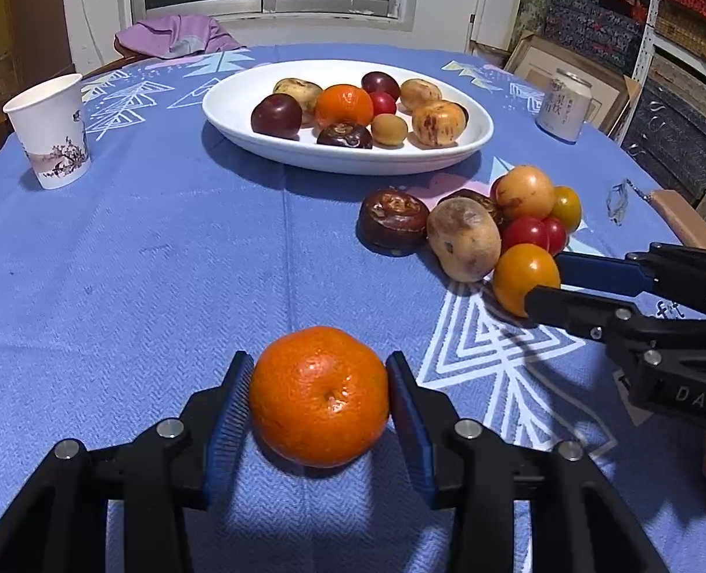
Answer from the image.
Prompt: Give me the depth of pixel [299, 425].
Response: 96 millimeters

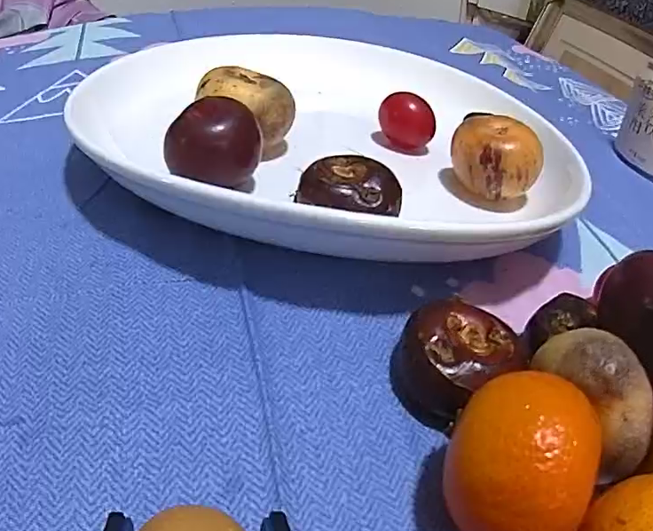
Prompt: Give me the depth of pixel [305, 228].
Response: 167 millimeters

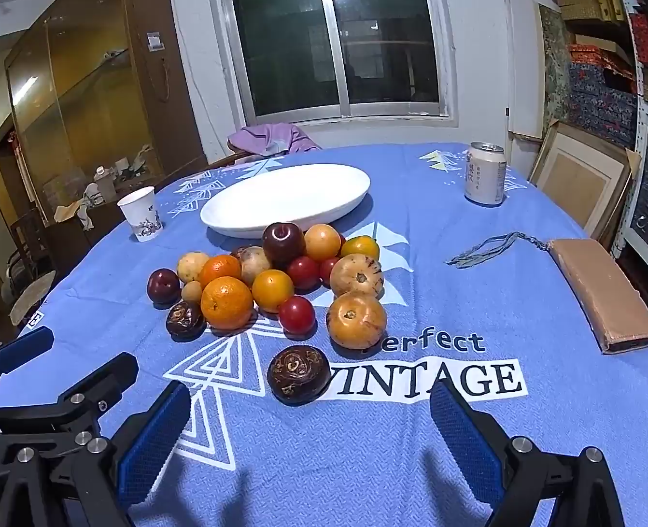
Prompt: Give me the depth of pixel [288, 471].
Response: 141 millimeters

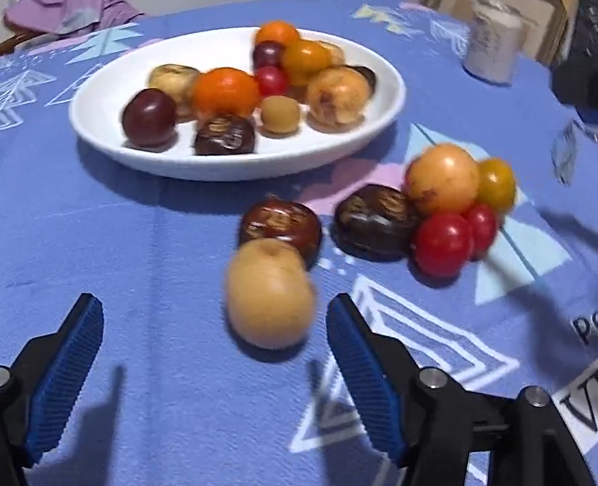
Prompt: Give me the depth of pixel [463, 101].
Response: 341 millimeters

